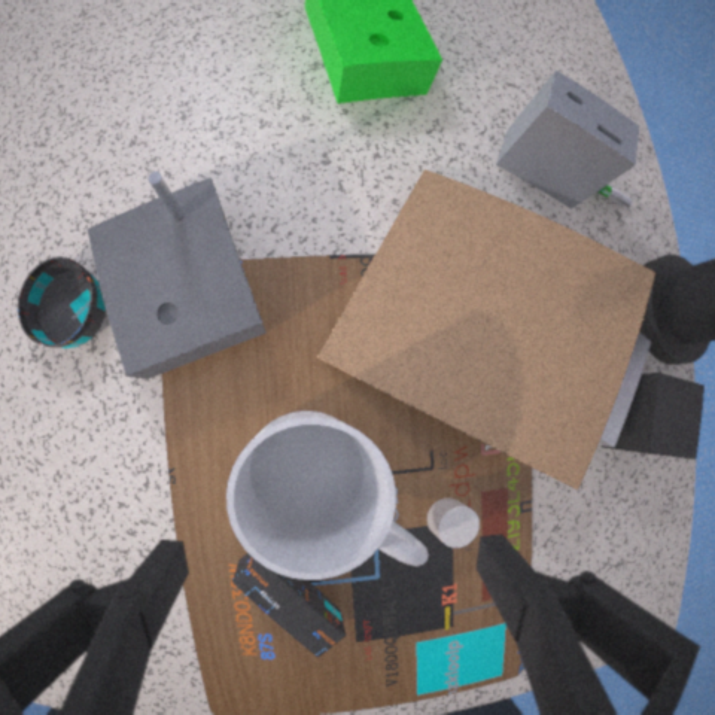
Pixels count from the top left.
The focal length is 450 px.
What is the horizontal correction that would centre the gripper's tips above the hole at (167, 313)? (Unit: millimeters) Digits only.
124
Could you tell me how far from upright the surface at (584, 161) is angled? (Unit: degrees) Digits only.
0
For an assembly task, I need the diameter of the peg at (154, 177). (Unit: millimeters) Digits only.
7
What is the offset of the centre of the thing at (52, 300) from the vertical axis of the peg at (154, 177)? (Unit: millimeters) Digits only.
93
